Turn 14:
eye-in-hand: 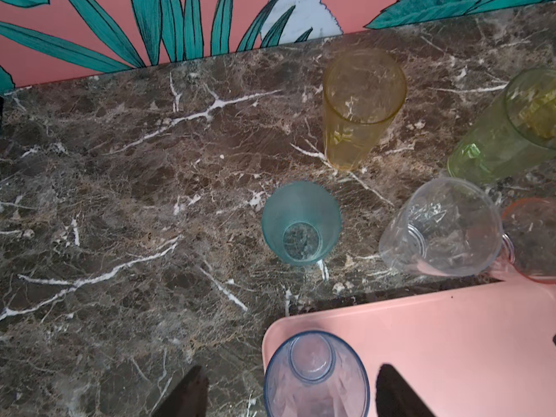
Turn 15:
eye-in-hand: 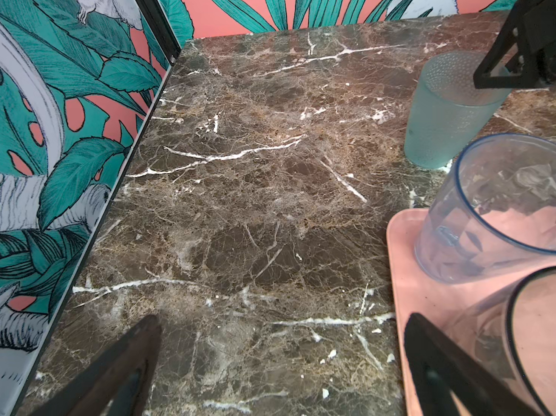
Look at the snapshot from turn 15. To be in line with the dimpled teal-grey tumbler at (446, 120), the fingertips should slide 7 inches right.
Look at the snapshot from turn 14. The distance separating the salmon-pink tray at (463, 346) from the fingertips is 14 inches.
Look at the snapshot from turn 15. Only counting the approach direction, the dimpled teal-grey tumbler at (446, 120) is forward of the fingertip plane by 8 inches.
